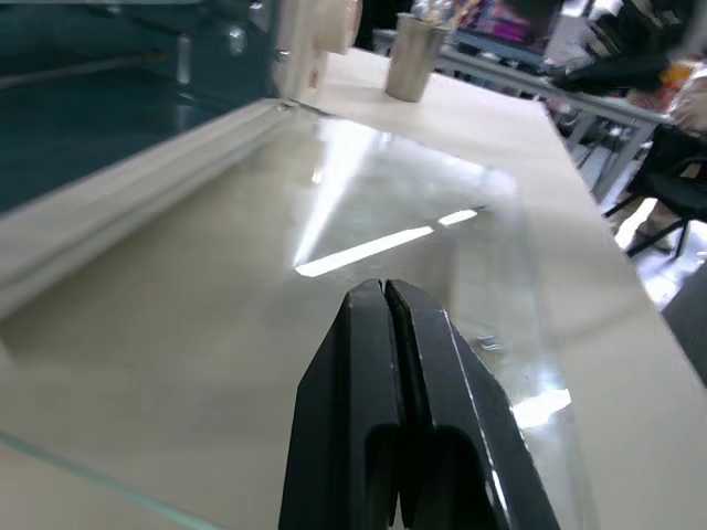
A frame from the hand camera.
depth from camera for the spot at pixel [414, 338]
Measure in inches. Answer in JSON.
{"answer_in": 2.7}

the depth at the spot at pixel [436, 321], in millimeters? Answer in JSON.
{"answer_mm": 75}

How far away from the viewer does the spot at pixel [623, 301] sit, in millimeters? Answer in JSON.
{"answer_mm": 265}

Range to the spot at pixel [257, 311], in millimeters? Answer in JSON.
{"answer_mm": 181}

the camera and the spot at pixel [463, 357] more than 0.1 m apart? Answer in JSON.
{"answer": false}

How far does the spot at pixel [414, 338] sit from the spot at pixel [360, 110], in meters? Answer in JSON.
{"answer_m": 0.421}

